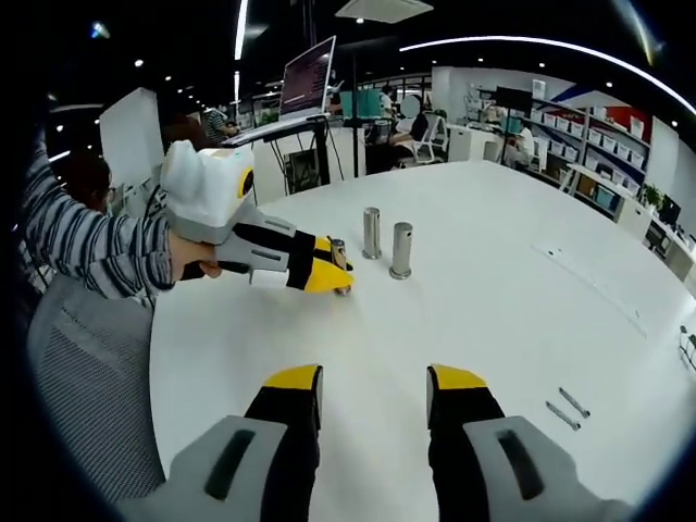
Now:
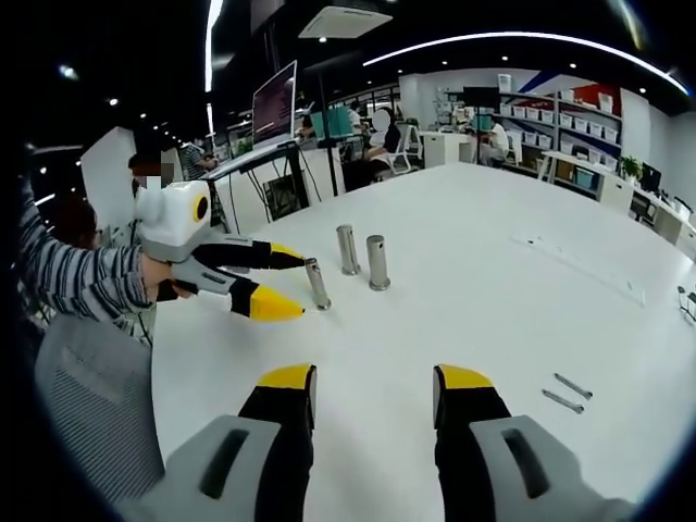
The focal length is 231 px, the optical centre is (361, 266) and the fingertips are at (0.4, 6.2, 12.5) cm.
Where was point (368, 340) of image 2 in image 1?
[383, 332]
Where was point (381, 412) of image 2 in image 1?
[386, 410]
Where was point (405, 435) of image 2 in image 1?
[404, 434]
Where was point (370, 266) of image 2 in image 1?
[393, 253]
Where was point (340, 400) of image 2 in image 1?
[344, 394]
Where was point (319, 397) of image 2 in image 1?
[325, 397]
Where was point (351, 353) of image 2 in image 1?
[366, 344]
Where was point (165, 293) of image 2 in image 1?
[191, 272]
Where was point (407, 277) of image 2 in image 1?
[428, 269]
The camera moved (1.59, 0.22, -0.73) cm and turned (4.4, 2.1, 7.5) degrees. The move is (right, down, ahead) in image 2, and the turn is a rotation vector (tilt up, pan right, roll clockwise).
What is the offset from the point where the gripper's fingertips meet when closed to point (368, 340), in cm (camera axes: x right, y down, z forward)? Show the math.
Match in image 1: (383, 332)
Lens distortion: too large to triangulate
Depth ≈ 21.5 cm
Right of the camera ≈ 0.6 cm
Down from the camera ≈ 7.2 cm
Offset = (right, down, depth) - fingertips = (0.6, 7.2, 21.5) - (0.4, 6.2, 12.5) = (0.2, 1.0, 9.0) cm
If I closed now, would that point be between the fingertips? no
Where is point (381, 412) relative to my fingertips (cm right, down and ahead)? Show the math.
Match in image 1: (386, 410)
Lens distortion: too large to triangulate
Depth ≈ 15.3 cm
Right of the camera ≈ 1.5 cm
Down from the camera ≈ 11.4 cm
Offset = (right, down, depth) - fingertips = (1.5, 11.4, 15.3) - (0.4, 6.2, 12.5) = (1.1, 5.2, 2.8) cm
If I closed now, would that point be between the fingertips? no
